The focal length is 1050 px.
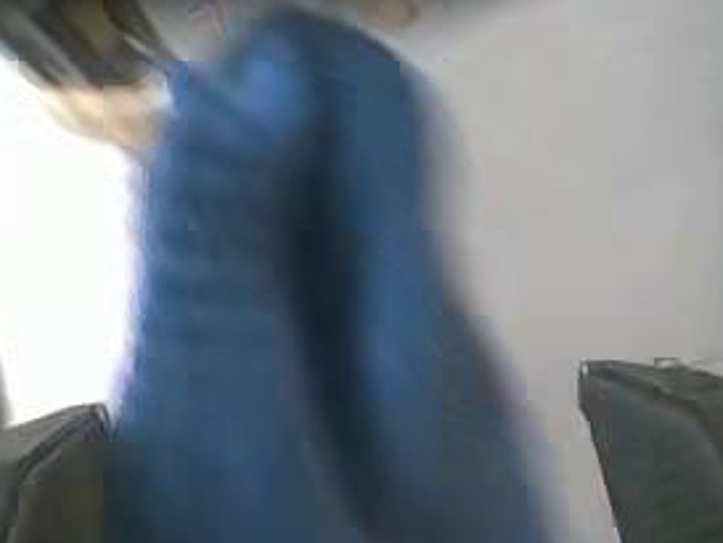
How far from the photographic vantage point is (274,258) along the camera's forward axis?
0.11 meters

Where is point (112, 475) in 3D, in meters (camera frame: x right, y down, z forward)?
(-0.024, 0.020, 0.099)

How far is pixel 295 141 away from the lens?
0.11 m

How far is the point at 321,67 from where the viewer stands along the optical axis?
111 millimetres

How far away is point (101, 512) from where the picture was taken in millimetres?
98

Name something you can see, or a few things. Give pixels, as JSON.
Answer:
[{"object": "fuzzy blue sock", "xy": [316, 467]}]

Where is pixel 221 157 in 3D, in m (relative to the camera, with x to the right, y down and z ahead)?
(-0.014, -0.011, 0.105)

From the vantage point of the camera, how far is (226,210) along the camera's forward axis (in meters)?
0.10

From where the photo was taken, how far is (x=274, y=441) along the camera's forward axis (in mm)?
106

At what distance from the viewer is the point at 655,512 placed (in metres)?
0.09

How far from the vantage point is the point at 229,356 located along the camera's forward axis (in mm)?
104
